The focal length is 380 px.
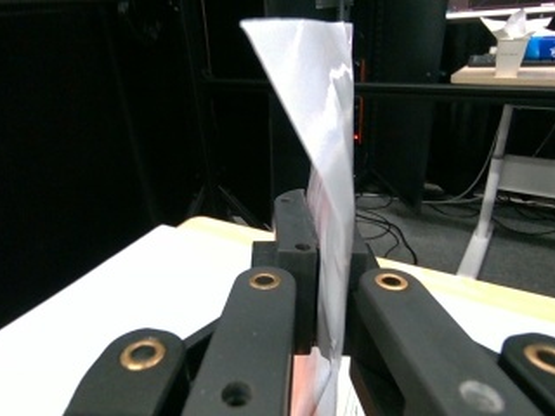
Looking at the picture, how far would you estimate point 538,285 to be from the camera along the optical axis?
136.4 centimetres

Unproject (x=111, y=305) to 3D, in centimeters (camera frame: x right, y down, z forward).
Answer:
(-20.4, 12.1, 46.0)

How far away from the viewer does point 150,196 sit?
1379mm

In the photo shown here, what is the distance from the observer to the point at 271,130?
1468mm

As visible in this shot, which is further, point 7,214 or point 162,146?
point 162,146

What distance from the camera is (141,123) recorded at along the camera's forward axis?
51.07 inches

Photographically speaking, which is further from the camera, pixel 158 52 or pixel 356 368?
pixel 158 52

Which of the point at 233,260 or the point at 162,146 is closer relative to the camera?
the point at 233,260

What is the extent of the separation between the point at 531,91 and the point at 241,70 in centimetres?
91.4

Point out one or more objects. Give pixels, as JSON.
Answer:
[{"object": "pouch", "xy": [323, 122]}]

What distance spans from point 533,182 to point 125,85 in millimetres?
1524

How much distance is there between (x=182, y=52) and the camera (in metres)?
1.303

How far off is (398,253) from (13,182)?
1.385m

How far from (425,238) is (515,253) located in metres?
0.348

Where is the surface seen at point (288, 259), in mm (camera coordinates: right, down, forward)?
(2, 11, 82)

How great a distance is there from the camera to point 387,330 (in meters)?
0.060

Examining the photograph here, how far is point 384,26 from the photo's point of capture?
162.7 centimetres

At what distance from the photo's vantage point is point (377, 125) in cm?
187.0
